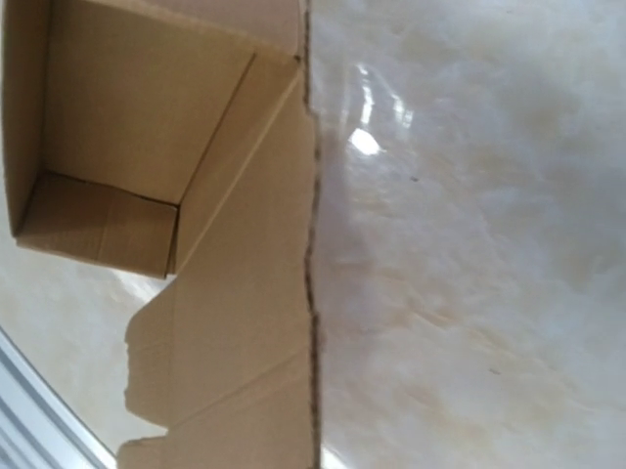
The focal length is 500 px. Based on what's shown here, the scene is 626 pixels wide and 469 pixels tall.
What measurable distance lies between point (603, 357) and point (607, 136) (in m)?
0.135

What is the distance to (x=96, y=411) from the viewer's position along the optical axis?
0.318 m

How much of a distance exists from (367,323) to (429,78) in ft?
0.506

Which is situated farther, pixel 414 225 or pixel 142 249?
pixel 414 225

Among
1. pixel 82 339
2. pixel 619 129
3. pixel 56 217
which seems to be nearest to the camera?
pixel 56 217

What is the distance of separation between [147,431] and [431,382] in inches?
7.40

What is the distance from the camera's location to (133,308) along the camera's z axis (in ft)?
1.041

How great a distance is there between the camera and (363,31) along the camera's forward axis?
30.2 cm

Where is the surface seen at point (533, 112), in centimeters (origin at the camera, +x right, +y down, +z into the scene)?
(13.7, -7.4, 28.3)

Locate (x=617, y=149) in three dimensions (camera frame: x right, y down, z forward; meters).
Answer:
(0.190, -0.053, 0.274)

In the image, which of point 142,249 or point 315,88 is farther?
point 315,88

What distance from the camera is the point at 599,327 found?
273mm

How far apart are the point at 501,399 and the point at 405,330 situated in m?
0.072

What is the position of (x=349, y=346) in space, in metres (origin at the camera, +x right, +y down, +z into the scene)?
(0.025, 0.067, 0.295)

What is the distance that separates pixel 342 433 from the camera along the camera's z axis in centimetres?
29.3

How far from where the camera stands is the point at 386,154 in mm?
296

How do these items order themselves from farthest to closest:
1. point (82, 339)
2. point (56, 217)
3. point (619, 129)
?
point (82, 339) → point (619, 129) → point (56, 217)

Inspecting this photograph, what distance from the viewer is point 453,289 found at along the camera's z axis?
287 millimetres

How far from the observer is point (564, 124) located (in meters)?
0.280

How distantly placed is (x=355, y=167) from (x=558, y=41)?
0.153 meters

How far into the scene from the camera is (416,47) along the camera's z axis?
29.6 centimetres

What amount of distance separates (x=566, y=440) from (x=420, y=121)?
0.216 metres

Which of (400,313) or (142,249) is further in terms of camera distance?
(400,313)
